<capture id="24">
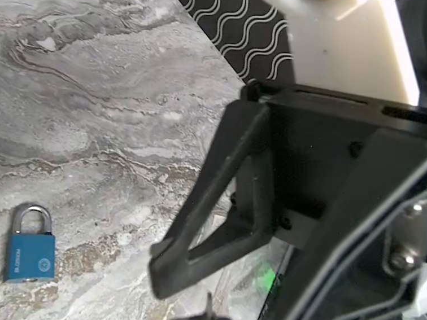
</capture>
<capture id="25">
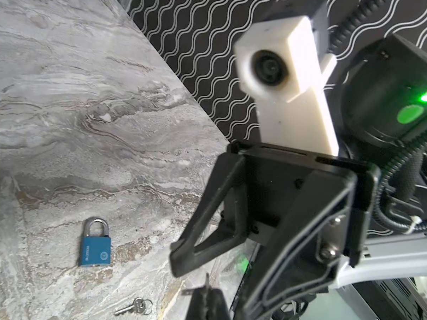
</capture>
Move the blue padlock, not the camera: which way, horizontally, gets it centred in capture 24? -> Right
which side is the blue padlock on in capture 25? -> Left
